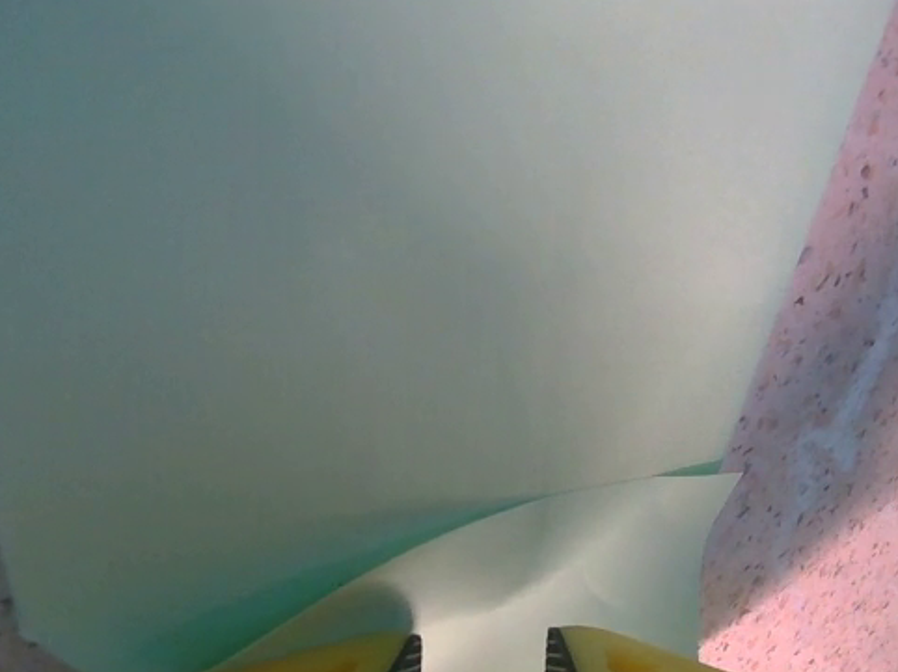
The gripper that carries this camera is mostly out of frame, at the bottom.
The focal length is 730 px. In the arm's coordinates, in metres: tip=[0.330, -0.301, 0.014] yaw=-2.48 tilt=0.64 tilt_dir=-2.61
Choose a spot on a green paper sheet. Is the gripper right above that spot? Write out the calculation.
Green paper sheet: pixel (340, 252)
Going straight down, the gripper lands at: (452, 632)
Error right in the picture ≈ -0.011 m
Error up in the picture ≈ 0.056 m
Picture right, in the arm's axes = (cos(yaw), sin(yaw)) = (cos(-2.48), sin(-2.48)) = (-0.789, -0.614)
Picture up, in the arm's axes = (-sin(yaw), cos(yaw)) = (0.614, -0.789)
Move = error right × picture right + error up × picture up = -0.011 × (-0.789, -0.614) + 0.056 × (0.614, -0.789) = (0.043, -0.037) m
Target = tip + move = (0.330, -0.301) + (0.043, -0.037) = (0.373, -0.338) m
Length of the move = √(0.043² + (-0.037)²) = 0.057 m
Lined up (within 0.02 m)? 0.057 ≥ 0.02, so no
